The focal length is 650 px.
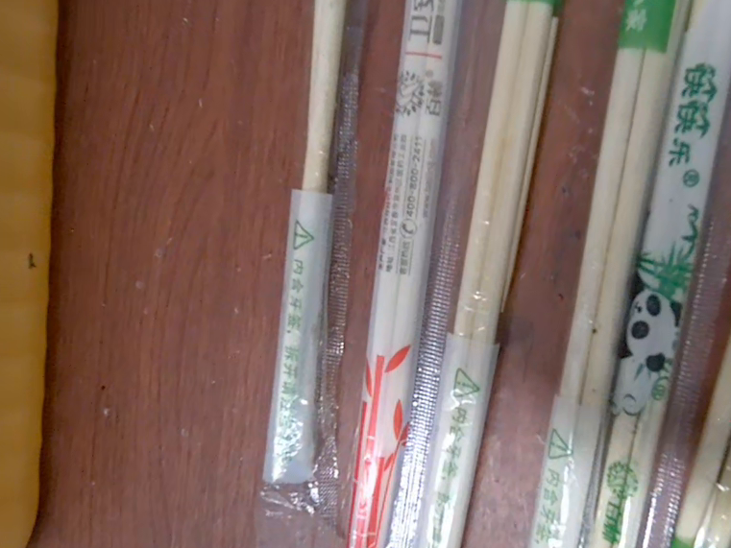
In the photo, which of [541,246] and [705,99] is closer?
[705,99]

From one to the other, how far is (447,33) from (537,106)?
26mm

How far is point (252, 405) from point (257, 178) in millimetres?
59

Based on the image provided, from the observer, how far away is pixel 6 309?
0.21 metres

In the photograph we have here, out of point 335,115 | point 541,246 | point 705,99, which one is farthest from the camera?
point 335,115

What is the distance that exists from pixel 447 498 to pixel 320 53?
0.348 ft

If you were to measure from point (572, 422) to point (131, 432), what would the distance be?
0.460 ft

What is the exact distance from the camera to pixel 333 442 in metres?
0.17

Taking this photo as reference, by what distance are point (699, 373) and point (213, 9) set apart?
149mm

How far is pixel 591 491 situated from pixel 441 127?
0.284 ft

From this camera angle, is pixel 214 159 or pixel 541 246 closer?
pixel 541 246

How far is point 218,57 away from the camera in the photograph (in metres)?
0.19

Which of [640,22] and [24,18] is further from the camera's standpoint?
[24,18]

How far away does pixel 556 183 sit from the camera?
0.14m

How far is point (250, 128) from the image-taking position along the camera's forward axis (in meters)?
0.18

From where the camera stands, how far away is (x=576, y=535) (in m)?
0.14

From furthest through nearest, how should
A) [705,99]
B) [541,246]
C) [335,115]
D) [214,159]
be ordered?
1. [214,159]
2. [335,115]
3. [541,246]
4. [705,99]

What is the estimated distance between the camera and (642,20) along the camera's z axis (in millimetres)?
128

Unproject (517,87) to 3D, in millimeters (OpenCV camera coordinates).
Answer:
(35, -38, 144)

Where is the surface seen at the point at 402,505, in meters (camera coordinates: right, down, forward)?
(0.011, 0.056, 0.165)

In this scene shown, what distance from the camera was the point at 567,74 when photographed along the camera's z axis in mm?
142

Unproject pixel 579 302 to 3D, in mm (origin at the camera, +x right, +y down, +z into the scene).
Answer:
(48, 6, 139)

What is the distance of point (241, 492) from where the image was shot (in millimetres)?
195
